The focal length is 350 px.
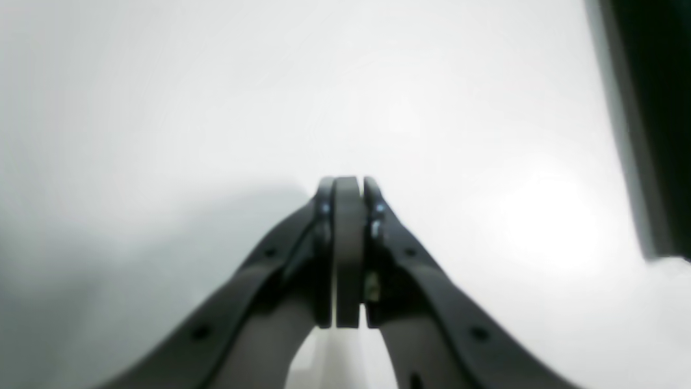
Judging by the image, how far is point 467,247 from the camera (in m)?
0.151

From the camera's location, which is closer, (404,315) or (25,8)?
(404,315)

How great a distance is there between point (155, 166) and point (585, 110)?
7.34 inches

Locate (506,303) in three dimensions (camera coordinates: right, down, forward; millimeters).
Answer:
(69, 47, 152)

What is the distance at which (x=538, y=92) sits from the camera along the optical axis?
0.503 ft

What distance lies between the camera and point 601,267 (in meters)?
0.153

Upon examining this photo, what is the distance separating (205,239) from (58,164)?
0.232 ft

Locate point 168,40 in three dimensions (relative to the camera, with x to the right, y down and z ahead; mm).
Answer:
(-75, -65, 150)

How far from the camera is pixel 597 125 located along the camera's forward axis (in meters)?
0.155

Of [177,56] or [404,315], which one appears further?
[177,56]

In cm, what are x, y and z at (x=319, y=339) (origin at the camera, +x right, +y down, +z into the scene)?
(-1.1, 6.2, 14.9)

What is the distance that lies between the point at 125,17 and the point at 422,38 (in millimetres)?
128

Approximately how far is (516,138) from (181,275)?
155mm

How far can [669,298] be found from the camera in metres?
0.154

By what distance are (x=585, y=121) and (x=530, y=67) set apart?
34 millimetres

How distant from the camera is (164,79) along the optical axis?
0.490 feet

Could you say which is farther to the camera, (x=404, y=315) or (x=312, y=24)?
(x=312, y=24)

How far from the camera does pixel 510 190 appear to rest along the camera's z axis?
15.2 cm

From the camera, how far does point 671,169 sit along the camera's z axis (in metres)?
0.155

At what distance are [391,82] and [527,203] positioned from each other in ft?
0.257

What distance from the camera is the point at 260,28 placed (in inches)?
5.93
